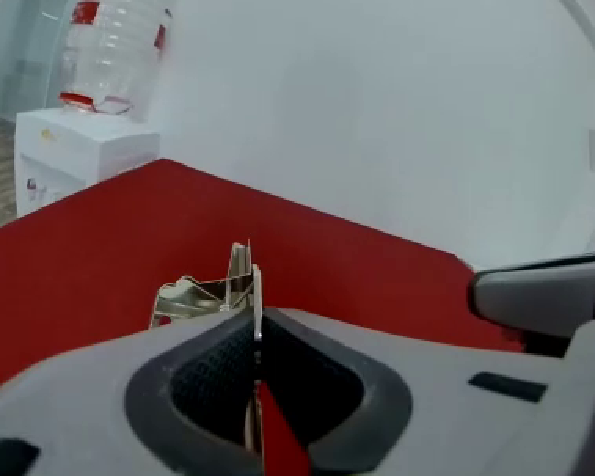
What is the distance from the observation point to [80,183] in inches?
14.48

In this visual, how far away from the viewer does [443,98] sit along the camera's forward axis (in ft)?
2.09

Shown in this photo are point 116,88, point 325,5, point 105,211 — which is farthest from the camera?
point 325,5

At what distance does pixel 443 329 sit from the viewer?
0.42m

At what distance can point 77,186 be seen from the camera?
0.37m

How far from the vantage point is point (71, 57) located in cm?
27.8

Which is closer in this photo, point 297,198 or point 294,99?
point 294,99

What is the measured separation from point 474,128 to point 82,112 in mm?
1185

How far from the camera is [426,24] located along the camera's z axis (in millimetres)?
524

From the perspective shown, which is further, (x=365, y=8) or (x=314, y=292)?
(x=365, y=8)

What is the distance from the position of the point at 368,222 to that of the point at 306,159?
30.5 centimetres

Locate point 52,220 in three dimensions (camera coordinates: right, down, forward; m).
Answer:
(-0.350, -0.008, 0.235)

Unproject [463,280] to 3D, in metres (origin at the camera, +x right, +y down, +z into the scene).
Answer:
(0.524, 0.148, 0.699)

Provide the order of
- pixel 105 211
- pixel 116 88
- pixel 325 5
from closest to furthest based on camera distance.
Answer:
pixel 105 211 → pixel 116 88 → pixel 325 5

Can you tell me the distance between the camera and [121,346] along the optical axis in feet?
0.20

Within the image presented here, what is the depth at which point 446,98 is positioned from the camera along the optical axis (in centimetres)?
63.8

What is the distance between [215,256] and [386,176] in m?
0.61

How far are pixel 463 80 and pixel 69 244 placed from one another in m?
1.08

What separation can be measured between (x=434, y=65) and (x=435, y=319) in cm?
72.0

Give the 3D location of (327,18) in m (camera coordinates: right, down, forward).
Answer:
(0.110, -0.609, 0.498)

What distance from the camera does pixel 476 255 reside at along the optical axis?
932 millimetres

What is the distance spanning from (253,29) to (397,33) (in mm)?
437

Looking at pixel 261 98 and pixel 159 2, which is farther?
pixel 261 98
